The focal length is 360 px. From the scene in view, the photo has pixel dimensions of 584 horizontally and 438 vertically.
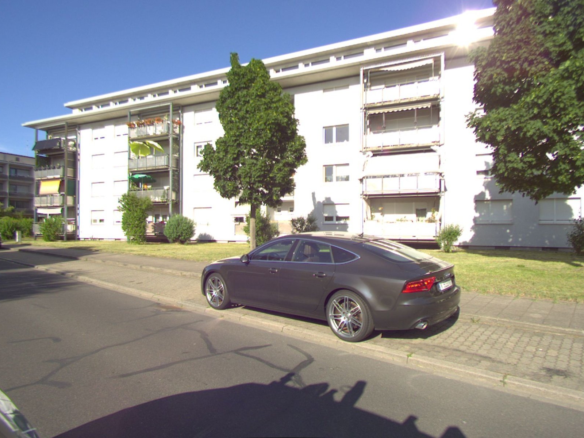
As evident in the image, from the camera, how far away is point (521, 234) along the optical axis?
69.8ft

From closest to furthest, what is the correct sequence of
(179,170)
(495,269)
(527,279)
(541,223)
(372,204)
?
1. (527,279)
2. (495,269)
3. (541,223)
4. (372,204)
5. (179,170)

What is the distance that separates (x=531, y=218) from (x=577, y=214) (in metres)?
2.21

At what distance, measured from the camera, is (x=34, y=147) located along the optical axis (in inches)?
1489

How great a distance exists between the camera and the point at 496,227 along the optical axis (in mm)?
21807

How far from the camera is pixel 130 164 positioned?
32.0m

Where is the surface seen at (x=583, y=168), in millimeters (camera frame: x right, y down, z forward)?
(7476, -1252, 9435)

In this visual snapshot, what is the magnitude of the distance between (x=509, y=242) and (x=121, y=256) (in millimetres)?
21437

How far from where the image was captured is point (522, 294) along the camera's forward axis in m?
6.97

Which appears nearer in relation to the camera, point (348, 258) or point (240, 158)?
point (348, 258)

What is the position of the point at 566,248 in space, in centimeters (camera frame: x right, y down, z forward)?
(1523, 160, 2039)

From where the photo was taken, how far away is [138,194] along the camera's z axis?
32.9 m

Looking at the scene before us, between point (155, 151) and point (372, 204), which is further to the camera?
point (155, 151)

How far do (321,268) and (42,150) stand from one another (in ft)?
135

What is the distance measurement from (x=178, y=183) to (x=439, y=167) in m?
21.0

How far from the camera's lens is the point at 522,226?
21.3m

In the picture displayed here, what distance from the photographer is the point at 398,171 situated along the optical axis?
22.6 m

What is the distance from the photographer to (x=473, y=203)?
22.3 metres

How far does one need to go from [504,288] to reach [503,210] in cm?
1673

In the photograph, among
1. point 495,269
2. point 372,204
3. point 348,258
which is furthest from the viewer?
point 372,204

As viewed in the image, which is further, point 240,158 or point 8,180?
point 8,180

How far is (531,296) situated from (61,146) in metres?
41.1

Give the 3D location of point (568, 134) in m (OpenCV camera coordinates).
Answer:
(6.60, -1.97, 8.77)
